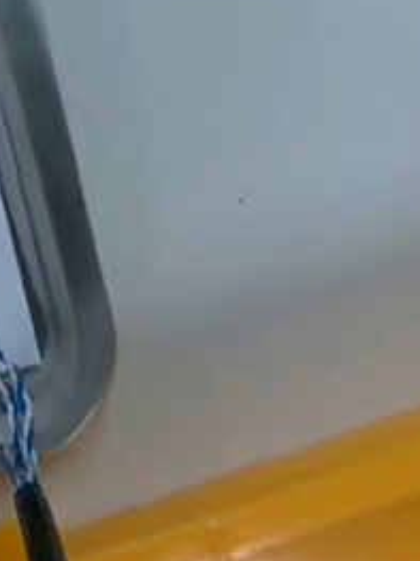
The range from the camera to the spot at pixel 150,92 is 293 mm.
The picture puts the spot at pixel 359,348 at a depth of 325 mm.
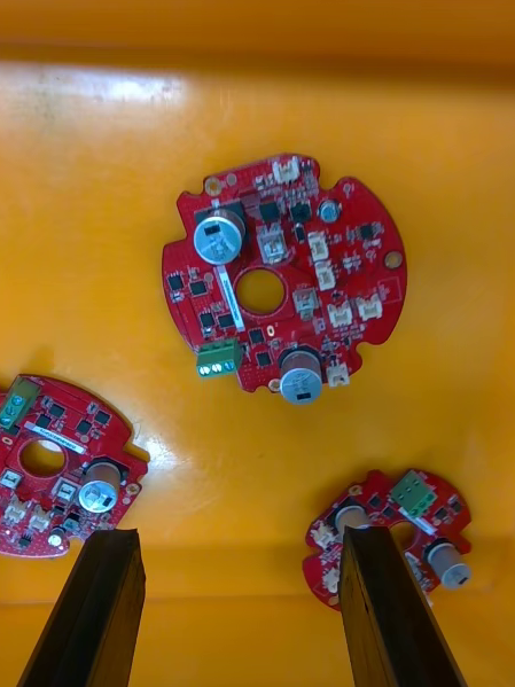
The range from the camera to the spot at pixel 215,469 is 217 mm.
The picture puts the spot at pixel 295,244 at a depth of 162 mm.
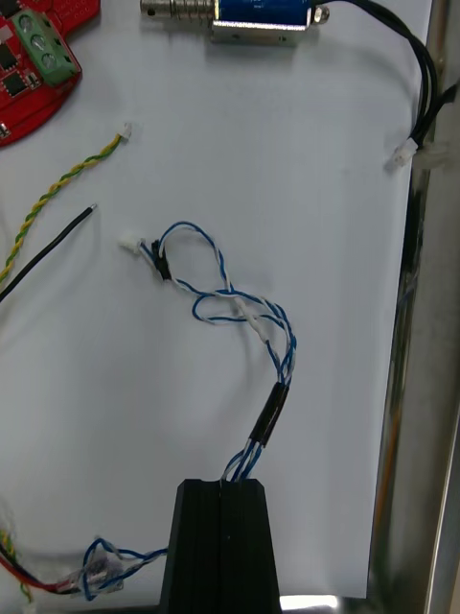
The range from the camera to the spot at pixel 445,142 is 130 mm.
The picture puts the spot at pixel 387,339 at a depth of 156 mm.
